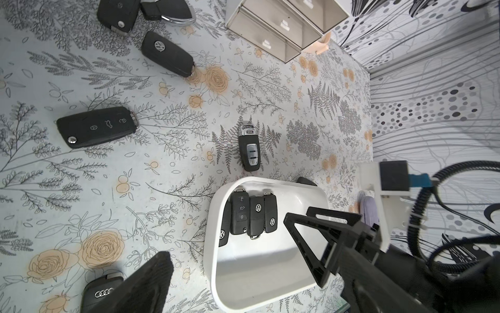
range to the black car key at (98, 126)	19.2 cm
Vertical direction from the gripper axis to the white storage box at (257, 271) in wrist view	down
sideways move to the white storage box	right by 0.9 cm
